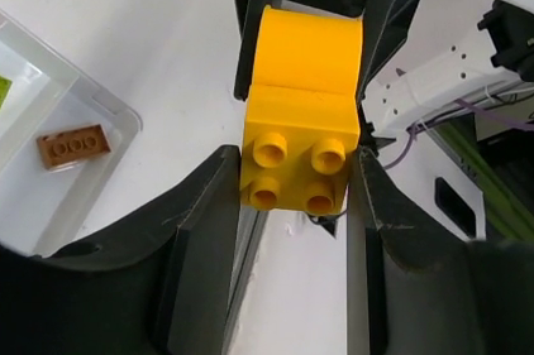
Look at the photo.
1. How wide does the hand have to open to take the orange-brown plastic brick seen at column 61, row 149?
3.1 cm
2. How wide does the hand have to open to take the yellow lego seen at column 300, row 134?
3.1 cm
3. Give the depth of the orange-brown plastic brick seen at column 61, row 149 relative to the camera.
47.4 cm
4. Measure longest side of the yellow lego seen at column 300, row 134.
5.9 cm
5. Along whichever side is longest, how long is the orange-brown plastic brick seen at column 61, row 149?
6.3 cm
